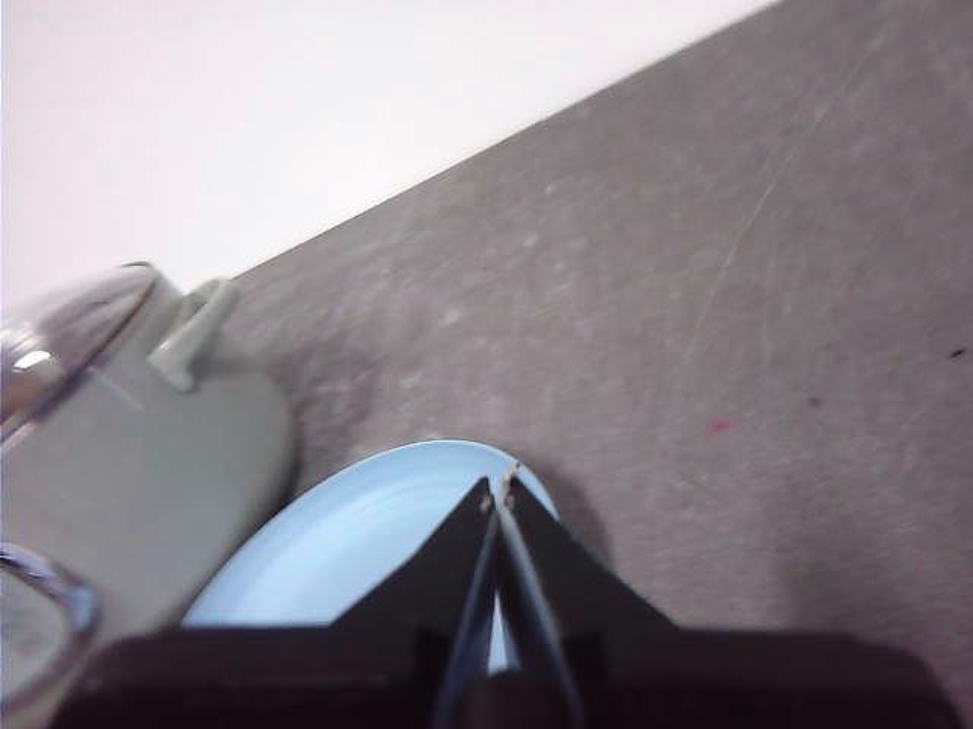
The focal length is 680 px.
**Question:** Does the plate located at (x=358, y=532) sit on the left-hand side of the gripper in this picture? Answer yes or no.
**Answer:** yes

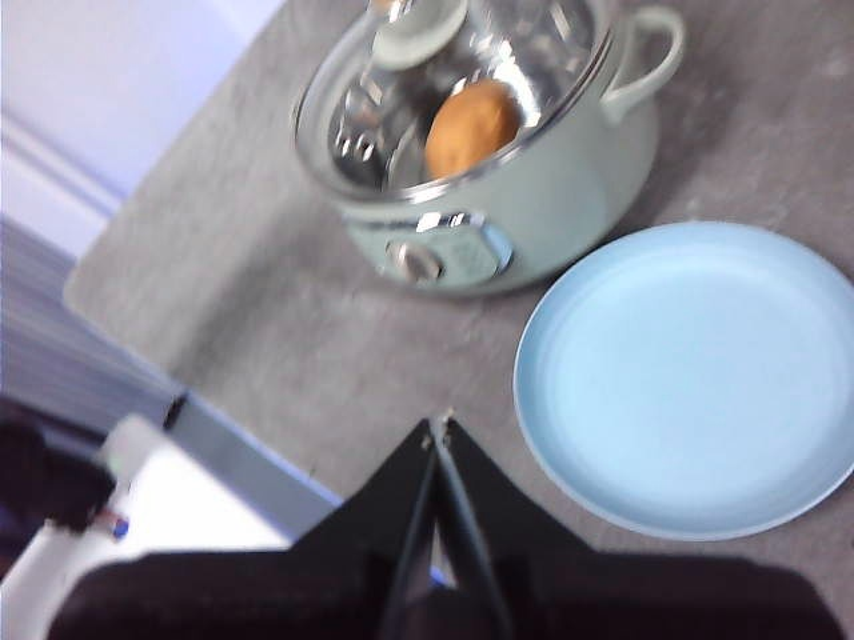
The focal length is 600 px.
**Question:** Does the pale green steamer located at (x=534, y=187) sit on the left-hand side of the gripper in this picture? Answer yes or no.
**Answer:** no

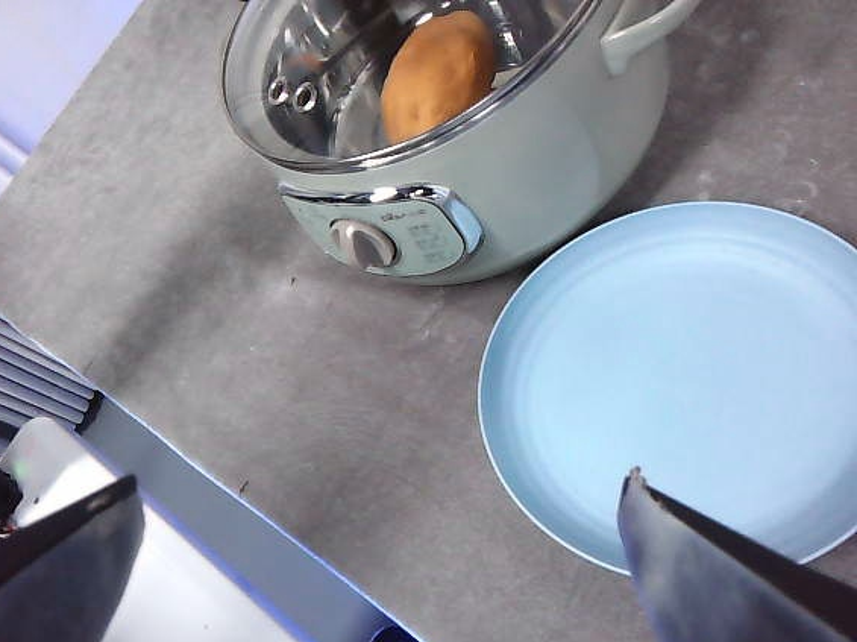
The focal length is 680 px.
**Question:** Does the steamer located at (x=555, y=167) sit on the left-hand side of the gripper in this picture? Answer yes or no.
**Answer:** no

